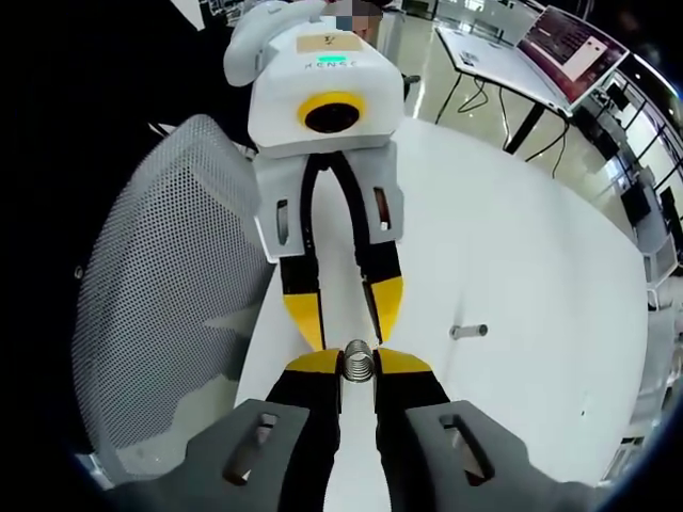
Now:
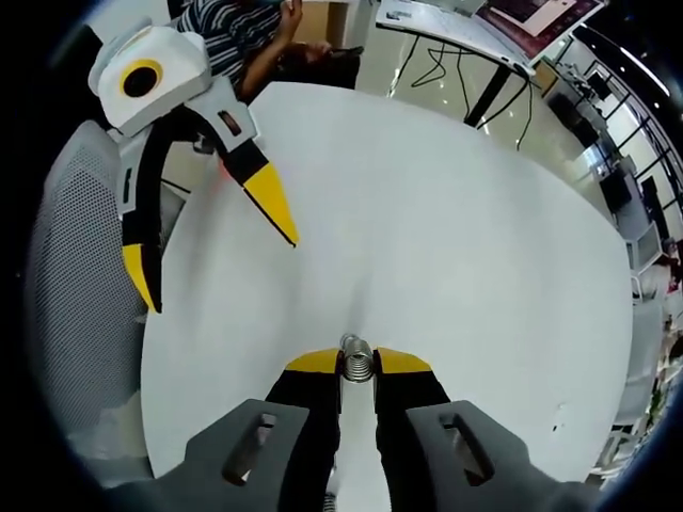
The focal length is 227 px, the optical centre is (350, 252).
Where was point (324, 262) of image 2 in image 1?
[438, 273]
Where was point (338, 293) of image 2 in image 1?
[449, 297]
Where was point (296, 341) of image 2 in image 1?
[419, 335]
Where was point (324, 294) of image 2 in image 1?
[439, 298]
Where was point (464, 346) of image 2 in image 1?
[526, 336]
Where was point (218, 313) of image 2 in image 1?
[350, 315]
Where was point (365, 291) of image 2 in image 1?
[466, 295]
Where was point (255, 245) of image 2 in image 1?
hidden
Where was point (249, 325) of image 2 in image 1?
hidden
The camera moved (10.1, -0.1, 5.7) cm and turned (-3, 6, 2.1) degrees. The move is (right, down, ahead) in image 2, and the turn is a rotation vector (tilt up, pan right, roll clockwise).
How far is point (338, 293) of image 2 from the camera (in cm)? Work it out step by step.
In image 1: (449, 297)
Lens distortion: too large to triangulate
Depth by eye ≈ 19.8 cm
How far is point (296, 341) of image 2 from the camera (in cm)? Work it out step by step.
In image 1: (419, 335)
Lens distortion: too large to triangulate
Depth by eye ≈ 18.1 cm
